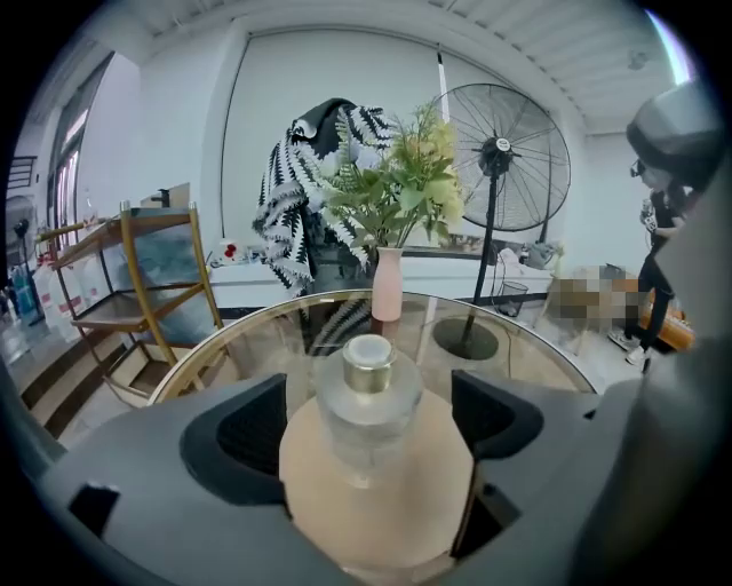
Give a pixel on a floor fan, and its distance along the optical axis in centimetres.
(501, 159), 56.5 centimetres
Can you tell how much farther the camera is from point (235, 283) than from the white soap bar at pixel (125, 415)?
I can't see the white soap bar here.
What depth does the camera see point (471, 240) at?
Approx. 142.8 centimetres.
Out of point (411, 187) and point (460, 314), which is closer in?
Point (411, 187).
